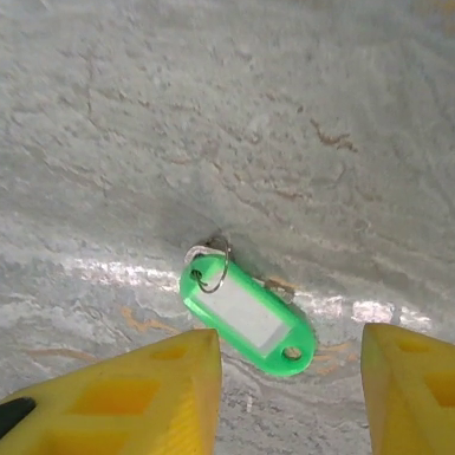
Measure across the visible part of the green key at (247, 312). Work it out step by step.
Real size ≈ 5.0 cm
Endpoints: (187, 259), (307, 366)
Apparent size = √((307 - 187)² + (366 - 259)²) = 161 px
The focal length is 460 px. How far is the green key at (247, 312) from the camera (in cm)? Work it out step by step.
Depth = focal length · real size / apparent size = 460 · 5.0 / 161 = 14.3 cm
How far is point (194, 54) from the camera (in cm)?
13.9
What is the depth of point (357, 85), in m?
0.13
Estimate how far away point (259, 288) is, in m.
0.14
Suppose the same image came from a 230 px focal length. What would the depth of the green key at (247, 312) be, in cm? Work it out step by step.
Depth = focal length · real size / apparent size = 230 · 5.0 / 161 = 7.1 cm
